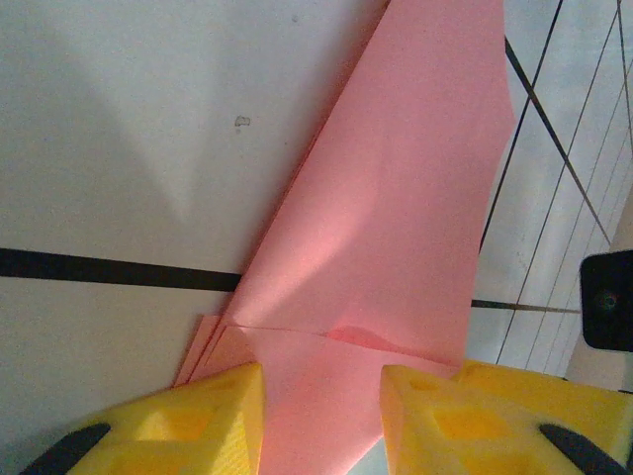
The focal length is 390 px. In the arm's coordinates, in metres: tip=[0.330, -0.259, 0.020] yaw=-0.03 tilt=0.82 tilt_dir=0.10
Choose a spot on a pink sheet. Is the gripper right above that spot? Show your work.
Pink sheet: at (357, 284)
Spot straight below the gripper: (295, 366)
Gap right in the image ≈ 0.027 m
Gap up in the image ≈ 0.013 m
Image right, in the arm's axes = (cos(yaw), sin(yaw)) = (cos(-0.03), sin(-0.03)) = (1.000, -0.030)
Image up, in the arm's axes = (-sin(yaw), cos(yaw)) = (0.030, 1.000)
Move = gap right × image right + gap up × image up = 0.027 × (1.000, -0.030) + 0.013 × (0.030, 1.000) = (0.027, 0.012) m
Target = tip + move = (0.330, -0.259) + (0.027, 0.012) = (0.357, -0.247) m
Distance to move = √(0.027² + 0.012²) = 0.030 m
Lined up (within 0.02 m)? 0.030 ≥ 0.02, so no
